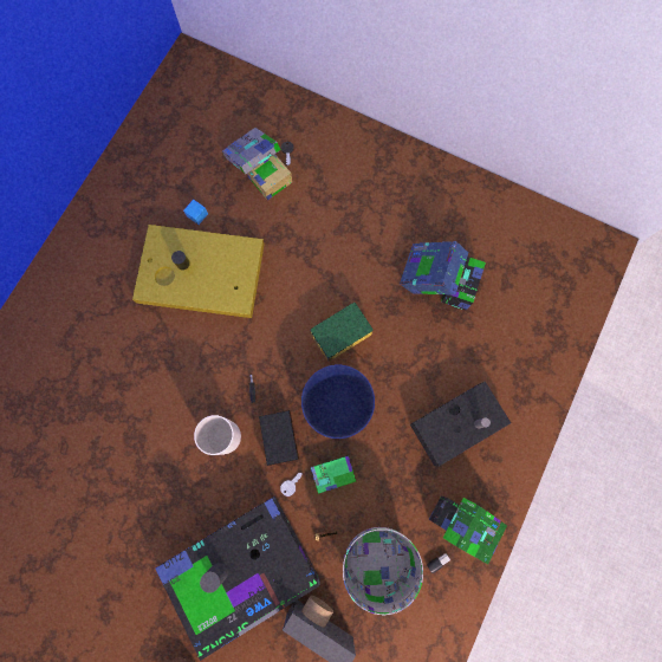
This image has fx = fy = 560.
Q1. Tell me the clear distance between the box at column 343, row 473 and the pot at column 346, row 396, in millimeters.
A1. 30 millimeters.

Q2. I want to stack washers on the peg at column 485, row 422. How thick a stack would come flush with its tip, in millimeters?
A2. 43 millimeters.

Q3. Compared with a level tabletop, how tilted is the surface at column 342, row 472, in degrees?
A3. 0°.

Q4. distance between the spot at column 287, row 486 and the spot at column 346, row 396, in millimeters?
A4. 174 millimeters.

